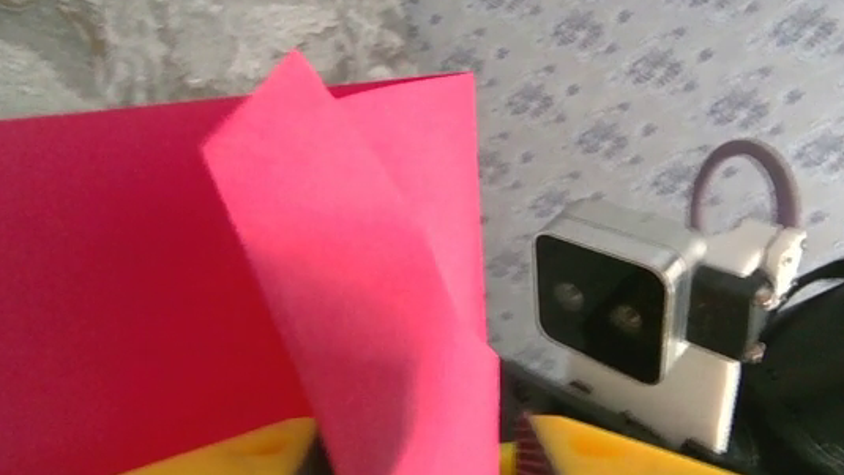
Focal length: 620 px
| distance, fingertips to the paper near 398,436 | 0.5 centimeters |
